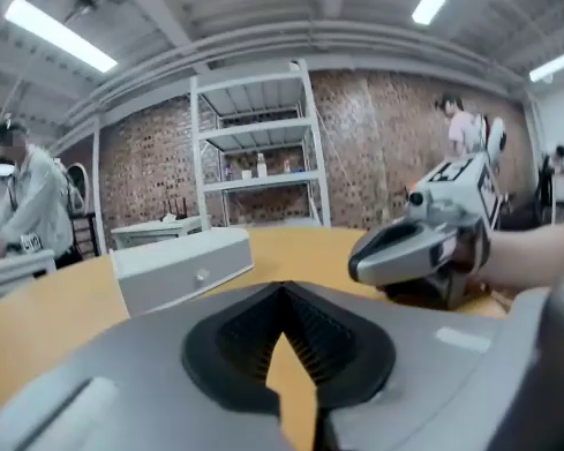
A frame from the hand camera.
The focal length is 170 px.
depth of the box located at <183, 269>
Report lengths in feet. Number only.
Answer: 0.8
In the actual world, the spot at pixel <411, 158> is how far from the box located at <183, 269> (feet)? Number only.
Answer: 8.4
need distance the spot at pixel <369, 65> to the spot at pixel <393, 193>
Report lengths in feet. Number only.
Answer: 5.6
If I'm looking through this camera, how far away is the spot at pixel <140, 302> (feet)? Number only.
Answer: 0.6
Which of these two is further from the camera: the spot at pixel <393, 193>, the spot at pixel <368, 254>?
Answer: spot at pixel <393, 193>
Between the spot at pixel <368, 254> and the spot at pixel <415, 134>, what's the distance (feet)? Number only.
Answer: 8.6
Distance of the spot at pixel <369, 65> from the lens (feet)? Number only.
Answer: 5.1
